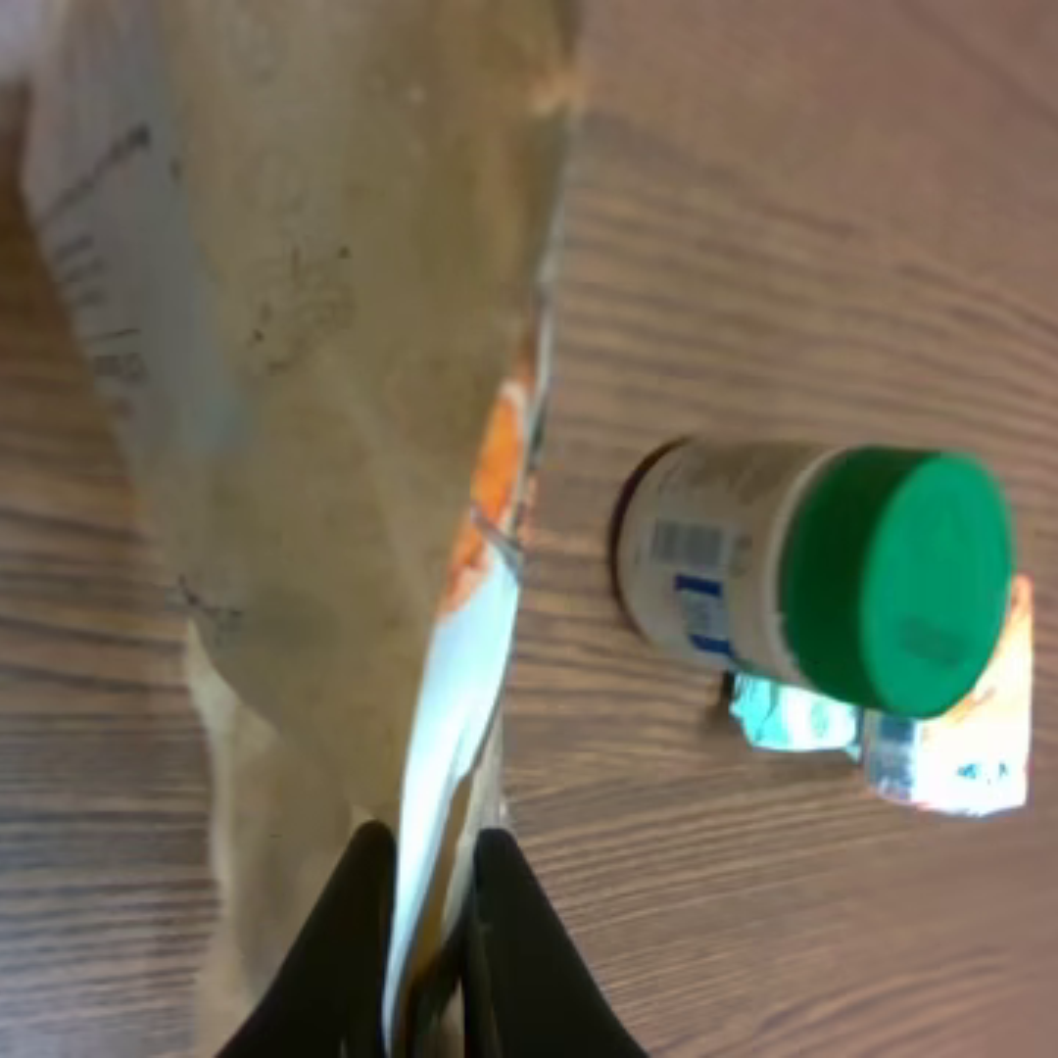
The width of the round green-lidded plastic jar is 5.8 cm.
Tip to tip, the round green-lidded plastic jar measures about 10.2 cm.
The distance between the lens and the green lid is 21.8 cm.
Along the camera's viewing axis, the round green-lidded plastic jar is 22.5 cm out.
